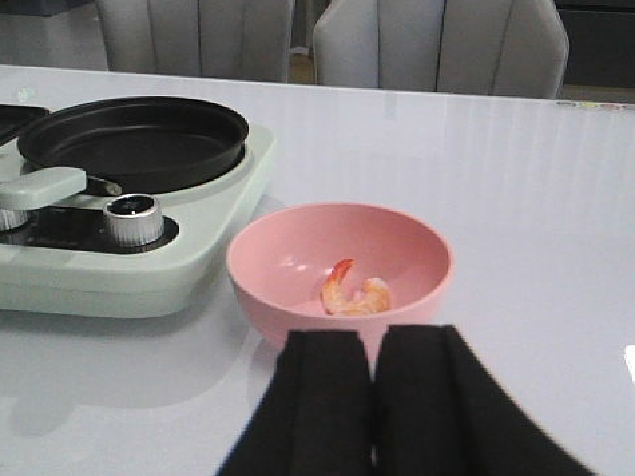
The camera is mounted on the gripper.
Which is further off, the spot at pixel x=357, y=250 or the spot at pixel x=178, y=60?
=> the spot at pixel x=178, y=60
How far off is the spot at pixel x=181, y=19 from whoever took this picture?
=> 173.2 cm
Between the spot at pixel x=149, y=134 and the spot at pixel x=143, y=308, which is at greater depth?
=> the spot at pixel x=149, y=134
